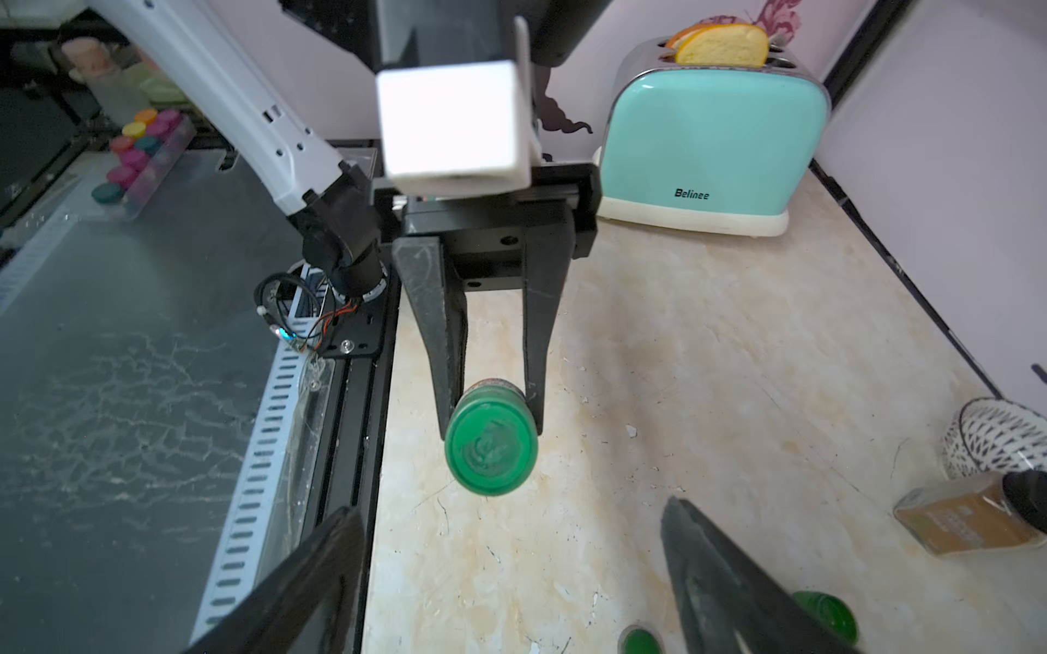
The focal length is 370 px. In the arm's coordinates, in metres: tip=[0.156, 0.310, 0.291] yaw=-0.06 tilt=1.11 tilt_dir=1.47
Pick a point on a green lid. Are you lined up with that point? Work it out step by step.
Green lid: at (492, 434)
Where the gripper would land if lowered vertically: (488, 583)
Error right in the image: about -0.005 m
Error up in the image: about 0.029 m
Image right, in the arm's axes = (cos(yaw), sin(yaw)) = (cos(-0.06), sin(-0.06)) = (0.998, -0.060)
Image up, in the arm's axes = (-sin(yaw), cos(yaw)) = (0.060, 0.998)
Move = error right * image right + error up * image up = -0.005 * (0.998, -0.060) + 0.029 * (0.060, 0.998) = (-0.003, 0.029) m
New position = tip + move = (0.156, 0.310) + (-0.003, 0.029) = (0.153, 0.339) m
Distance to move = sqrt((-0.003)^2 + 0.029^2) = 0.029 m
Lined up (within 0.02 m)? 0.029 >= 0.02, so no
